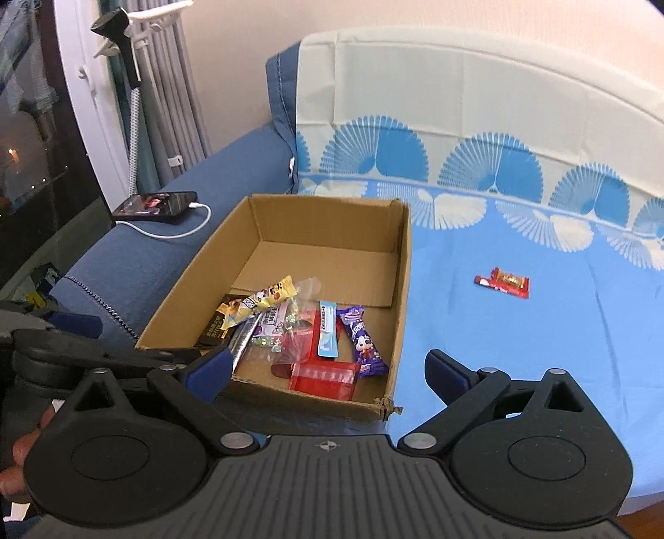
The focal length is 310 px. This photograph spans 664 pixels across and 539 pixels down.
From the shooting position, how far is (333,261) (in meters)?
0.541

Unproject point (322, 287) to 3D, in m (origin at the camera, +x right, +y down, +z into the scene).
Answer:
(-0.012, 0.016, 0.495)

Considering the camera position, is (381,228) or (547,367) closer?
(547,367)

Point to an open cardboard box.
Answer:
(405, 257)

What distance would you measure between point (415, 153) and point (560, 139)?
37.9 cm

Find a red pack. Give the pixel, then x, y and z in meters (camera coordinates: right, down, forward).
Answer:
[326, 375], at (-0.004, 0.116, 0.354)

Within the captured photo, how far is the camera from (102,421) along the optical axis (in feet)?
0.173

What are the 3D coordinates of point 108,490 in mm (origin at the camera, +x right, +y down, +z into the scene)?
(-38, 37, 34)

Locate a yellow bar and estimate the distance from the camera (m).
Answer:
(266, 299), 0.403 m

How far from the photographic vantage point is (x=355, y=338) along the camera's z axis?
15.24 inches

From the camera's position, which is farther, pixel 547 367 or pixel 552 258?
pixel 552 258

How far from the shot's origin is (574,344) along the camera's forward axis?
0.376 m

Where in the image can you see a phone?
(156, 204)

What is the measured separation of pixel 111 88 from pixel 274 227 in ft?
2.733

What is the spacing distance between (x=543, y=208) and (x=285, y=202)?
0.626 metres

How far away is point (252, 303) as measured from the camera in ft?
1.324

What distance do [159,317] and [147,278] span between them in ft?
0.275

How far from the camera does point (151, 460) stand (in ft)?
0.148

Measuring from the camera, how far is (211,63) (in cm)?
85.6

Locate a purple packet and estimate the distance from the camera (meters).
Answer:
(363, 340), 0.380 meters

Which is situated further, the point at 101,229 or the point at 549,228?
the point at 101,229

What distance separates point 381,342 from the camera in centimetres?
41.0
